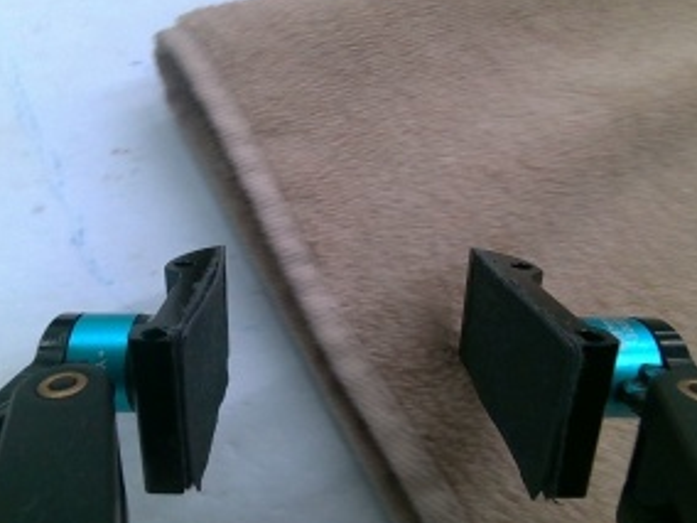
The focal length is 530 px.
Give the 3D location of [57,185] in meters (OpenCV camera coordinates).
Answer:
(-0.073, -0.019, 0.127)

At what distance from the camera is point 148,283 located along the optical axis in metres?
0.12

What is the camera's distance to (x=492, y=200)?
13.7cm

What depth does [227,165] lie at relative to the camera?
115 mm

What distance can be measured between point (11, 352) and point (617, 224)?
148 millimetres

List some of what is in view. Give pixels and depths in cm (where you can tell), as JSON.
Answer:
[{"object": "towel", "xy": [538, 131]}, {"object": "mat", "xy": [335, 151], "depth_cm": 12.9}]

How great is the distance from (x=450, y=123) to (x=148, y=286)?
93 millimetres

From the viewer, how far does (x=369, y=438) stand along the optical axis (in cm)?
10.7

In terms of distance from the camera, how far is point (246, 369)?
11.4cm

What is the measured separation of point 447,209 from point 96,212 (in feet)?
0.28

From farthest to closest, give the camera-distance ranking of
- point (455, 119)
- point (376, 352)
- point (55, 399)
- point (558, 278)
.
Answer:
1. point (455, 119)
2. point (558, 278)
3. point (376, 352)
4. point (55, 399)

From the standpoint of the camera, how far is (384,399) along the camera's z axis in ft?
0.31

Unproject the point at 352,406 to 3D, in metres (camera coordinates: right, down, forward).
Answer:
(0.001, 0.029, 0.108)

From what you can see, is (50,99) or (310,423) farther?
(50,99)

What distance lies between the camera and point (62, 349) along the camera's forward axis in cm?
7.2

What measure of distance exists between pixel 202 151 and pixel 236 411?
6.7 centimetres

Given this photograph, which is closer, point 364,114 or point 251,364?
point 251,364

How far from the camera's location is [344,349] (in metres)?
0.10
